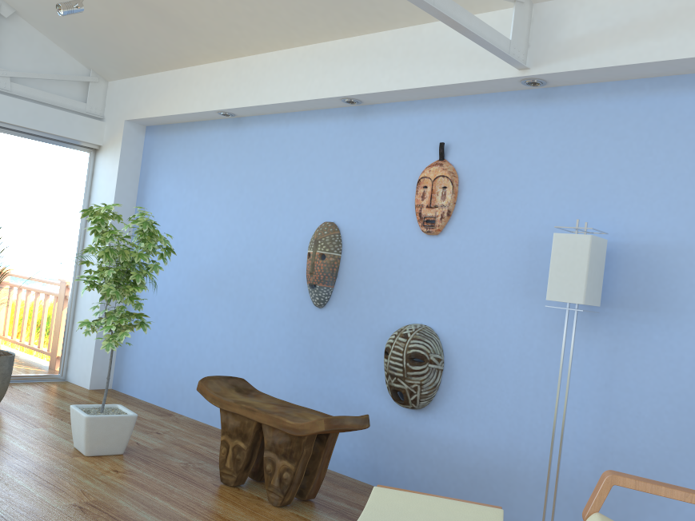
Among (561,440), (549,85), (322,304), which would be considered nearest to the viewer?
(561,440)

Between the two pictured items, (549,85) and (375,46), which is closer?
(549,85)

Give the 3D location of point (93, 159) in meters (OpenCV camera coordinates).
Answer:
(-2.16, -0.86, 6.04)

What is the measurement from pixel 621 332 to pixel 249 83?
114 inches

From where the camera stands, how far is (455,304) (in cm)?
374

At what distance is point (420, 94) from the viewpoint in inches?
155

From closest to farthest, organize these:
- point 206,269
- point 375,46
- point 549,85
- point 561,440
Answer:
1. point 561,440
2. point 549,85
3. point 375,46
4. point 206,269

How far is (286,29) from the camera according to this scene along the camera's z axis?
435 cm

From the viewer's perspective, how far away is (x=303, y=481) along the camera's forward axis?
140 inches

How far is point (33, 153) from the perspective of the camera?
224 inches

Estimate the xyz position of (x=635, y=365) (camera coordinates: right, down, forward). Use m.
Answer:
(1.26, 0.46, 3.09)

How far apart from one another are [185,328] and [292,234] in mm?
1265

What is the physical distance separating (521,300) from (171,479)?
2008 mm

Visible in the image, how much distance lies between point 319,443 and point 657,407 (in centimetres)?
157

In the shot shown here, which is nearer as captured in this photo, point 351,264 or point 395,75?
point 395,75

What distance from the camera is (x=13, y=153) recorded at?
18.3 ft

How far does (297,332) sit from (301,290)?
0.26 m

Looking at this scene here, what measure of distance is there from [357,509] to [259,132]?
8.69ft

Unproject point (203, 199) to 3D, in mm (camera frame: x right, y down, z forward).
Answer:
(-1074, -457, 5307)

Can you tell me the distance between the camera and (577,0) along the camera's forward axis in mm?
3233

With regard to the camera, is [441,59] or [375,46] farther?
[375,46]

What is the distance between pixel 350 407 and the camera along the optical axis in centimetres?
415

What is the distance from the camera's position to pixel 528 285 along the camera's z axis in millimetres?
3470
